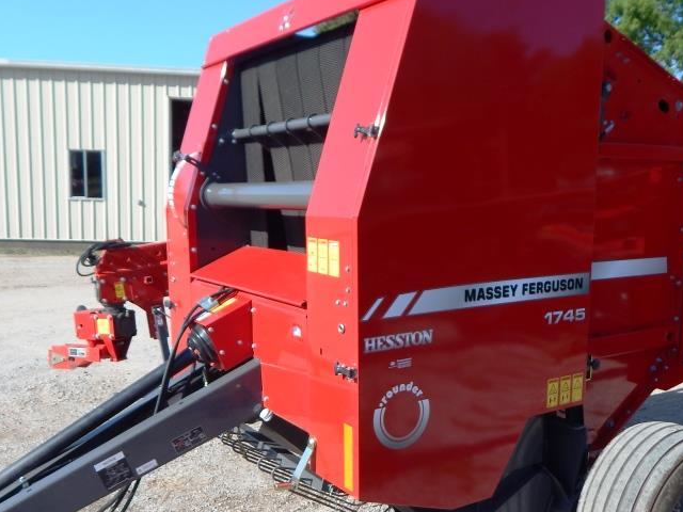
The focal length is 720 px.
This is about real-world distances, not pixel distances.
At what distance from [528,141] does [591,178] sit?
364mm

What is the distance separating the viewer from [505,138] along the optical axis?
248 cm

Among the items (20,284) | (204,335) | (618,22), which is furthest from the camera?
(618,22)

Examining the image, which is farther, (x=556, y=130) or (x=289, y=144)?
(x=289, y=144)

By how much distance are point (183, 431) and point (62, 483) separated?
44 cm

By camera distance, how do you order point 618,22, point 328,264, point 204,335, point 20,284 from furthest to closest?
point 618,22 → point 20,284 → point 204,335 → point 328,264

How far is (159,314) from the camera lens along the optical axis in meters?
4.48

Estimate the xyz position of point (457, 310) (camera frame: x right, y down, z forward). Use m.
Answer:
(0.39, 0.19, 2.41)

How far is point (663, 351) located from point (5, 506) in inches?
116

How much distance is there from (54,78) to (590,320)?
14.3 metres

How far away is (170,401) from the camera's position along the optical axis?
2954 mm

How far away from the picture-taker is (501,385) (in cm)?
256

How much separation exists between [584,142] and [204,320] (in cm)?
160

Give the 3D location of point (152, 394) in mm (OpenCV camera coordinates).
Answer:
(-792, 579, 2987)

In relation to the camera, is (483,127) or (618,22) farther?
(618,22)

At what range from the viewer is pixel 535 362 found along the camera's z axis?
8.67 ft

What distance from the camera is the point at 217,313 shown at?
112 inches

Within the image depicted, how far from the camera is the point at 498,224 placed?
2.48 m

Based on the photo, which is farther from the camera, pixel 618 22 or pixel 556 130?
pixel 618 22

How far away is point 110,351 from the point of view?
4.52m

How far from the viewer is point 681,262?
3.41 metres

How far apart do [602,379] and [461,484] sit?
3.32 ft

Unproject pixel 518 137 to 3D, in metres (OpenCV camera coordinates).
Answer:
(0.61, -0.41, 2.51)
